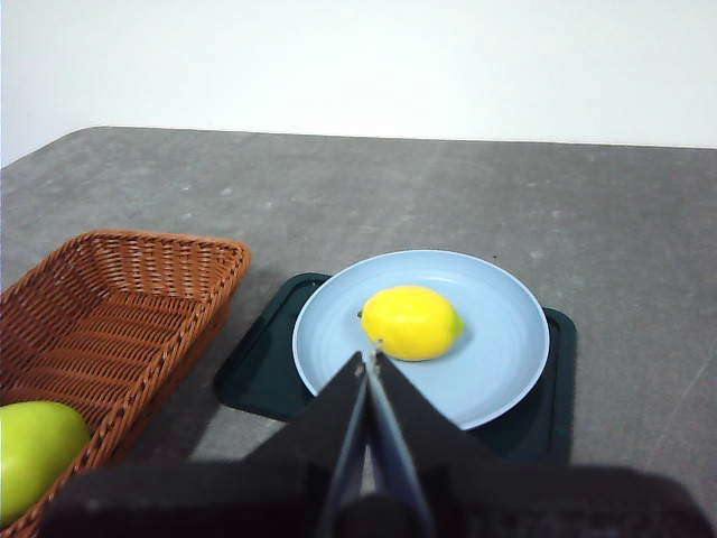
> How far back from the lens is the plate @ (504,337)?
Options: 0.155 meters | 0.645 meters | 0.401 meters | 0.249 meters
0.401 meters
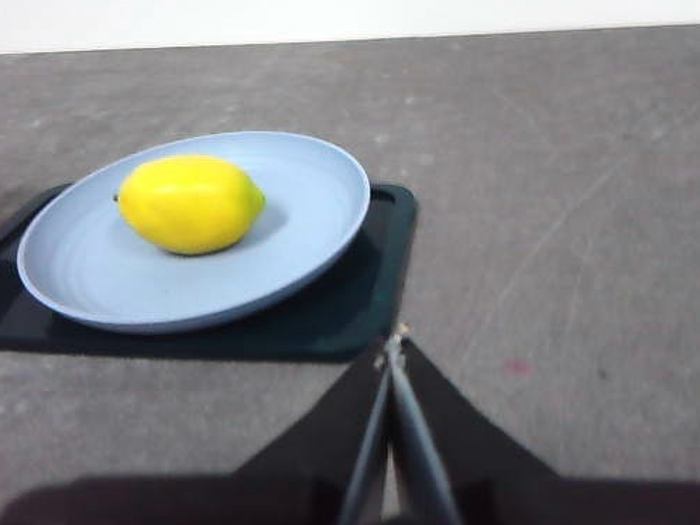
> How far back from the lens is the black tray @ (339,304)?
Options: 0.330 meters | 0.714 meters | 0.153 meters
0.330 meters
